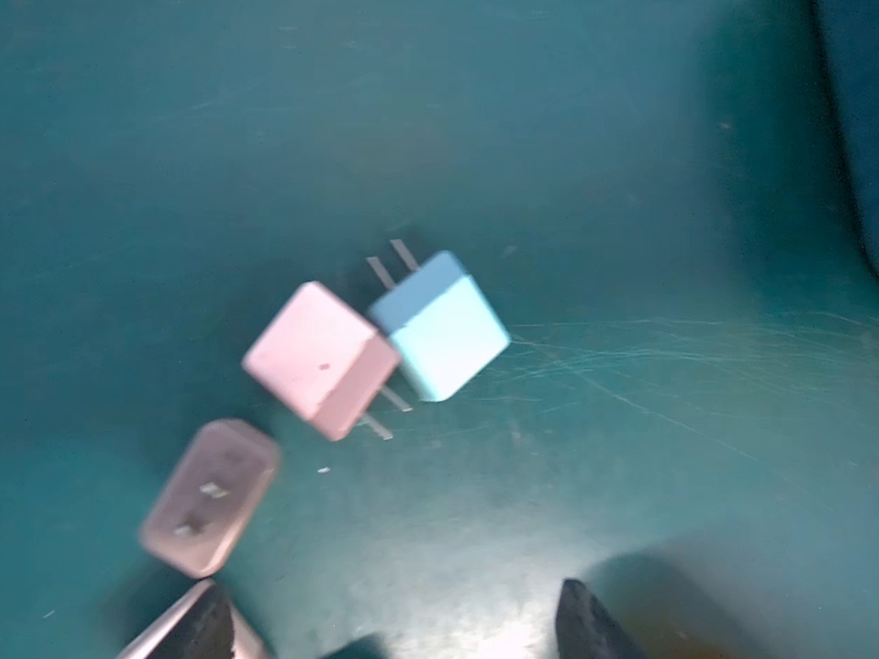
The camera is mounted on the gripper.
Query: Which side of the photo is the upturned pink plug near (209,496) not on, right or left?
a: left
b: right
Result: b
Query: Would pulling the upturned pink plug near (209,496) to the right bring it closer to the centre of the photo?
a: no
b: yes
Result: b
